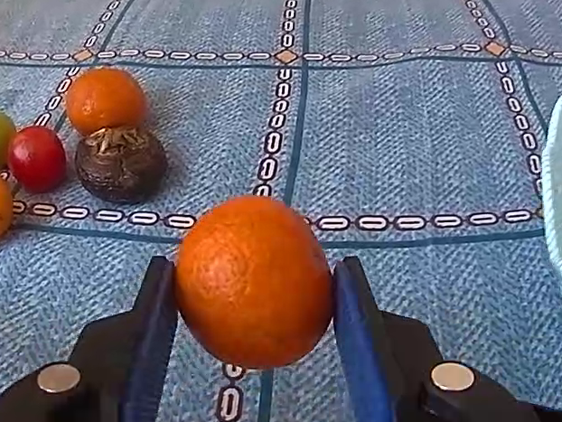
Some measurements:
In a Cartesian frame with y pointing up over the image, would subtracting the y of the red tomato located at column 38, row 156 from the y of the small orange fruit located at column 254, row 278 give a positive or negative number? negative
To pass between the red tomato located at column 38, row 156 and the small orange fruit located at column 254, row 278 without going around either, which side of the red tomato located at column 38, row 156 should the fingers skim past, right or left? right
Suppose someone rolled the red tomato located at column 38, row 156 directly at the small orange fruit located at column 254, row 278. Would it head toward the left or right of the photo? right
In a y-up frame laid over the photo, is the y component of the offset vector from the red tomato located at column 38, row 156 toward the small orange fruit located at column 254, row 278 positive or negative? negative
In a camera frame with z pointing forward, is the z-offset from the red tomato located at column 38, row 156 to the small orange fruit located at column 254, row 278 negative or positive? negative
